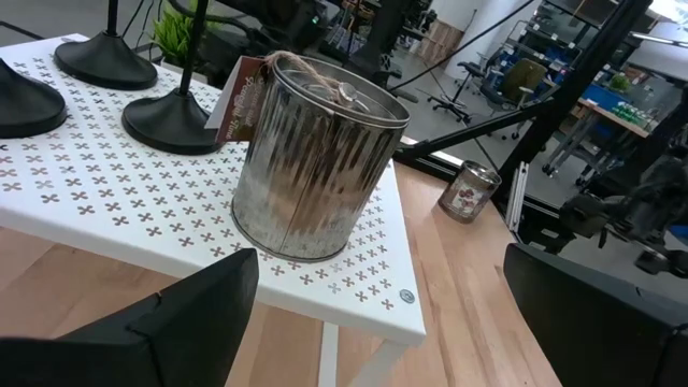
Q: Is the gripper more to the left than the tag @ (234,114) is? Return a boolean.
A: false
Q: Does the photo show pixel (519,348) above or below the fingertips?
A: below
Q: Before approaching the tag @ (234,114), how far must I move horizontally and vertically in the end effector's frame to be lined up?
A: 7.1 centimeters left, 3.3 centimeters up
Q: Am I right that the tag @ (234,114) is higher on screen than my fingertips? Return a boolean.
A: true
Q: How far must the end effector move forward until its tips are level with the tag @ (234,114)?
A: 9.5 centimeters
